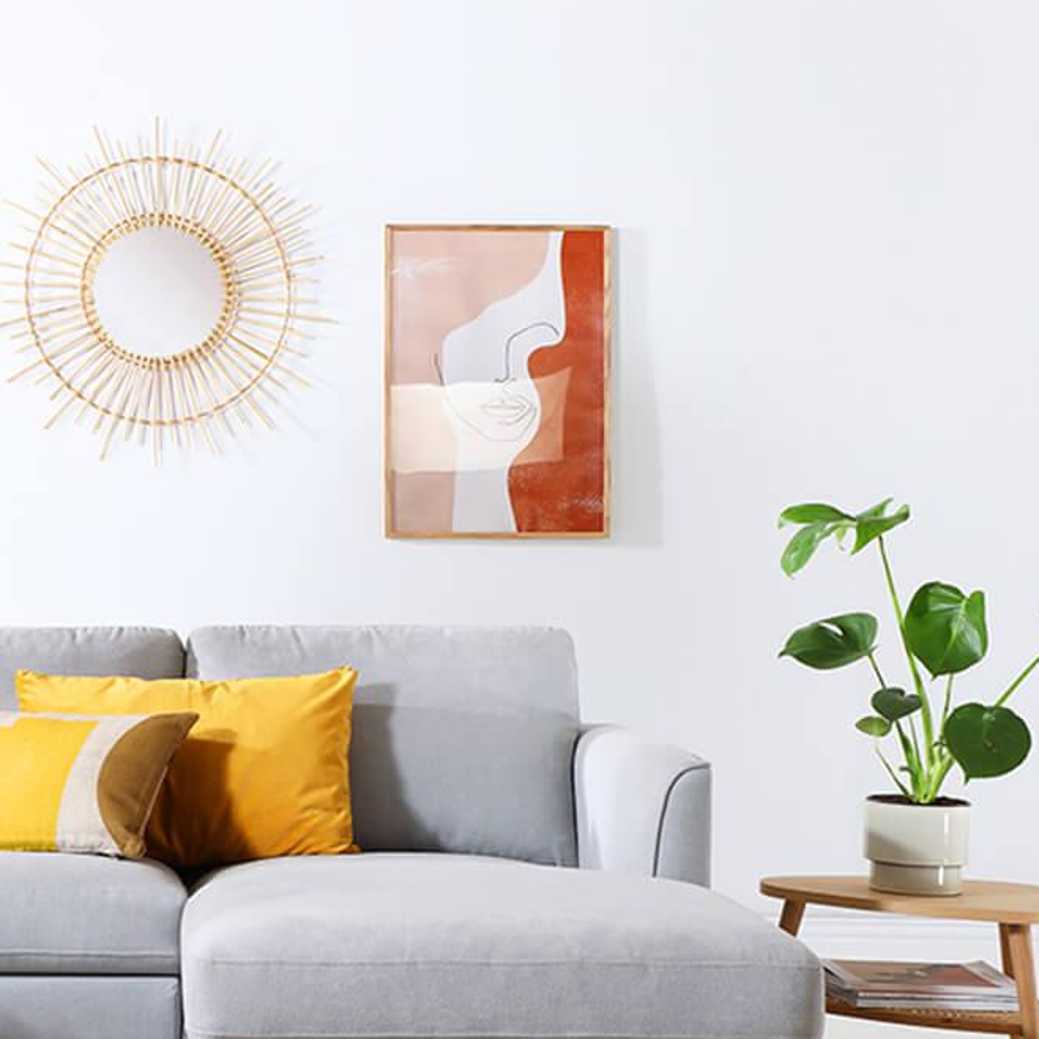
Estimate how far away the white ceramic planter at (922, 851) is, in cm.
268.8
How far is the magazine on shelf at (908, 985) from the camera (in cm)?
256.2
